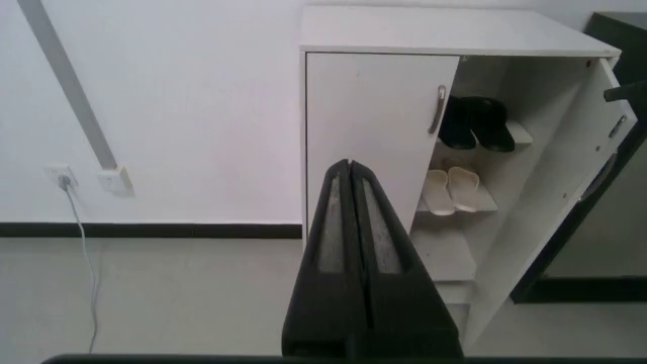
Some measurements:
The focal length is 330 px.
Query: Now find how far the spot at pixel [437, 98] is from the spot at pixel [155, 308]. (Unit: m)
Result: 0.863 metres
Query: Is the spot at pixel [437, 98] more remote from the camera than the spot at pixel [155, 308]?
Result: Nope
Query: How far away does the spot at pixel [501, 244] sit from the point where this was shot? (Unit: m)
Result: 0.740 metres
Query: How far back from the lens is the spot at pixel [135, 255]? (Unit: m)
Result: 0.993 metres
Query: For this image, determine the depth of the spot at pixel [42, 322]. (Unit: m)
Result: 0.857 metres
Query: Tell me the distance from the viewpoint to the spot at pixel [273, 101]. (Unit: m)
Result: 0.759 metres
